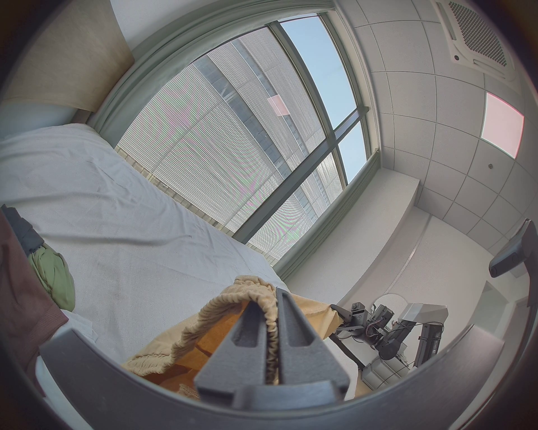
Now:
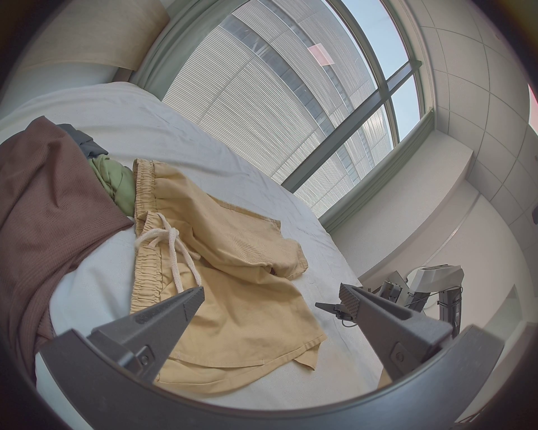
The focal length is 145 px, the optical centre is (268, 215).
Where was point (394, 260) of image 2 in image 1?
[358, 292]
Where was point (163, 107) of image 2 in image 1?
[113, 156]
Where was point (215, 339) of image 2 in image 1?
out of view
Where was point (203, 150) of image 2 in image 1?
[142, 214]
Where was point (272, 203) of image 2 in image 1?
[214, 267]
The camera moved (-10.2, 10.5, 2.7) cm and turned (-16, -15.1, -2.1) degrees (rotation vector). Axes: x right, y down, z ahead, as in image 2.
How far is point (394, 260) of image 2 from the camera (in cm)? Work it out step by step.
Same point in image 1: (358, 292)
Lens distortion: too large to triangulate
Depth by eye ≈ 191.1 cm
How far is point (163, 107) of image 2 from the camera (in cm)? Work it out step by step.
Same point in image 1: (113, 156)
Lens distortion: too large to triangulate
Depth by eye ≈ 58.4 cm
